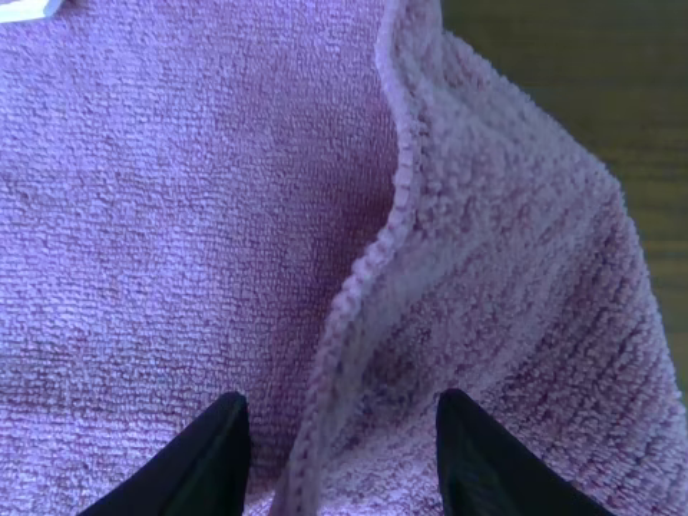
How far must the jaws travel forward to reach the level of the purple cloth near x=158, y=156? I need it in inches. Answer: About 1.8 inches.
Before grasping the purple cloth, what lateral and vertical alignment move is needed? I need it in inches. Answer: Left by 1.8 inches, up by 1.8 inches.
